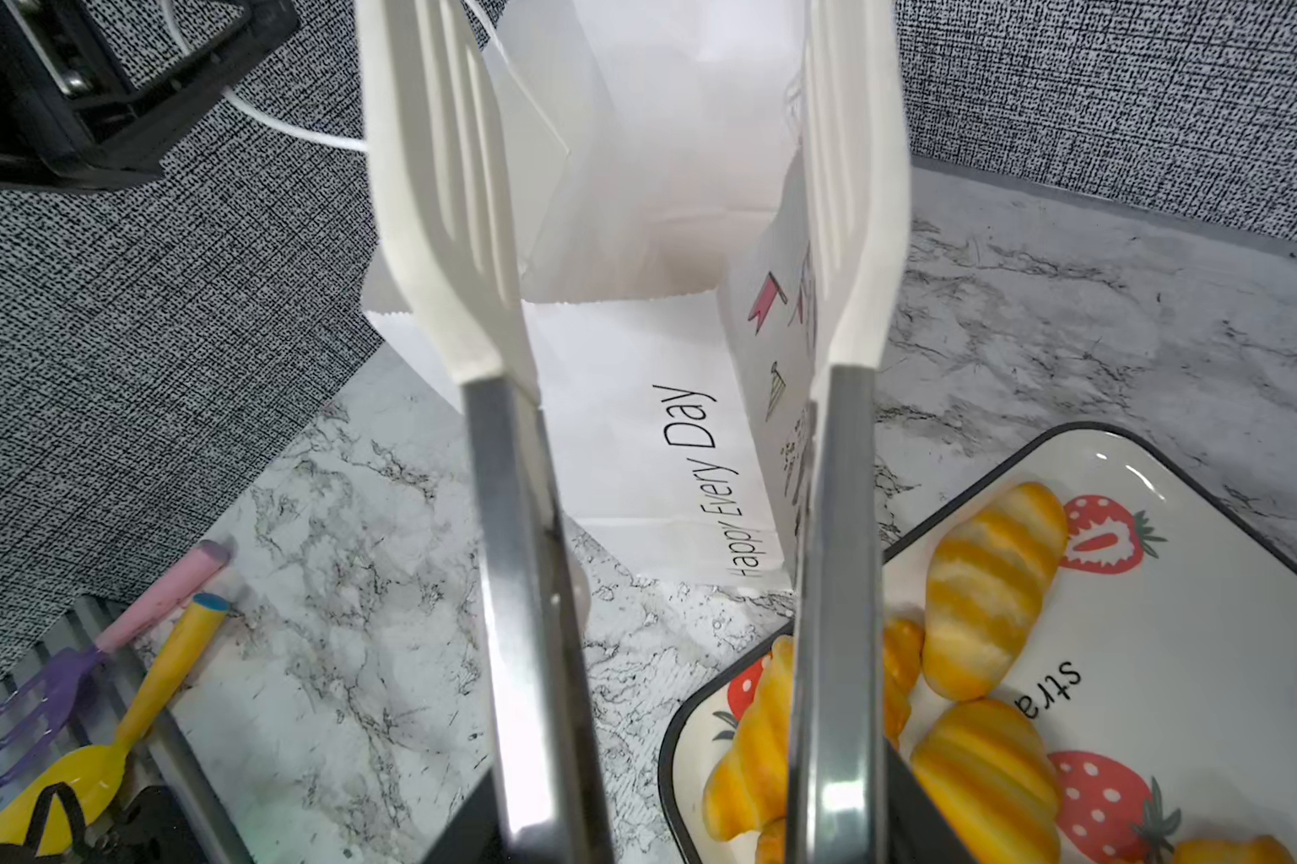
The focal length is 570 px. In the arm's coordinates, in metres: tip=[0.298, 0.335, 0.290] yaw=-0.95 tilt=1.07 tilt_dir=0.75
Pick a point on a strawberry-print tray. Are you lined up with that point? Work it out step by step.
Strawberry-print tray: pixel (1233, 630)
Where the gripper would land, going straight down: (808, 792)
Offset right in the picture ≈ 0.237 m
Offset up in the picture ≈ 0.065 m
Picture right, in the arm's axes = (cos(yaw), sin(yaw)) = (cos(-0.95), sin(-0.95)) = (0.582, -0.813)
Picture up, in the arm's axes = (-sin(yaw), cos(yaw)) = (0.813, 0.582)
Move = offset right * picture right + offset up * picture up = 0.237 * (0.582, -0.813) + 0.065 * (0.813, 0.582) = (0.191, -0.155) m
Goal = tip + move = (0.298, 0.335) + (0.191, -0.155) = (0.489, 0.180) m
Distance to move = sqrt(0.191^2 + (-0.155)^2) = 0.246 m
Lined up (within 0.02 m)? 0.246 >= 0.02, so no
